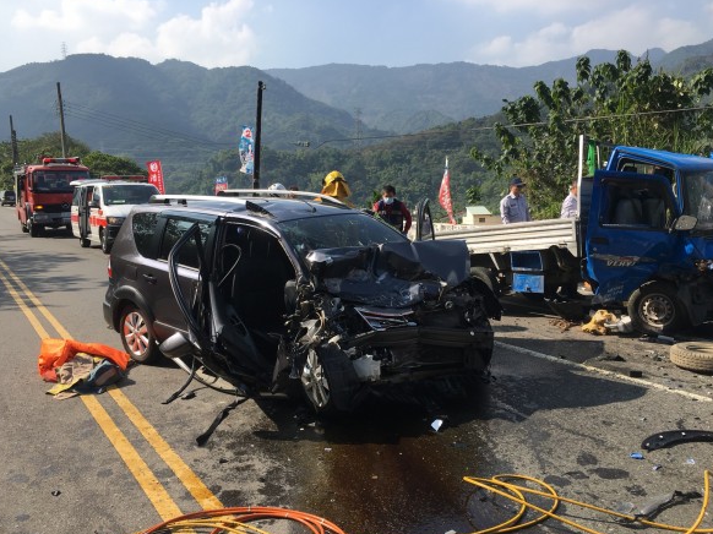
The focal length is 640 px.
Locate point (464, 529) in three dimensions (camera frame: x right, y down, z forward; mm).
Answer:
(603, 1462, 3544)

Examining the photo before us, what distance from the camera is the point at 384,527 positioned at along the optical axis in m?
3.58

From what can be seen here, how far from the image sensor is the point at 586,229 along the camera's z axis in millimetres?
8013

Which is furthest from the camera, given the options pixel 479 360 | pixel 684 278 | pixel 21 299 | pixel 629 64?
pixel 629 64

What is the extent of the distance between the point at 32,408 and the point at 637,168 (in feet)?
24.6

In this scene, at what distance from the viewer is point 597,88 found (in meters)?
21.2

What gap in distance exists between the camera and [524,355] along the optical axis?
696cm

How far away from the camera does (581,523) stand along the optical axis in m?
3.57

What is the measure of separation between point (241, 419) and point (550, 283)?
17.1 feet

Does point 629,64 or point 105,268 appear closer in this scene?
point 105,268

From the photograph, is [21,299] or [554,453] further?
[21,299]

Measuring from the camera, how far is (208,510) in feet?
12.5

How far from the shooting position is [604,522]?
3.57 metres

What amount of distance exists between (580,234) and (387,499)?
17.3ft

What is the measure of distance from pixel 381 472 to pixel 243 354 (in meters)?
1.67

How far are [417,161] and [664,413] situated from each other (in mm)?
69457

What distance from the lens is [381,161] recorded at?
7845cm

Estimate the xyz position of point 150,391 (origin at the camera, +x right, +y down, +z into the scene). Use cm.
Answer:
(-196, 118, 607)

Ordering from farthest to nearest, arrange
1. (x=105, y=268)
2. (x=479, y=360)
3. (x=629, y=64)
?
(x=629, y=64) > (x=105, y=268) > (x=479, y=360)

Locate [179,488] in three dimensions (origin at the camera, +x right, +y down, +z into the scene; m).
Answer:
(-1.14, 1.43, 4.11)

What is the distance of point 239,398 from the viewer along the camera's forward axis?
574 cm

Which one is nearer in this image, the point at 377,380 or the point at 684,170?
the point at 377,380

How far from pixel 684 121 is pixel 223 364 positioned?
17584 mm
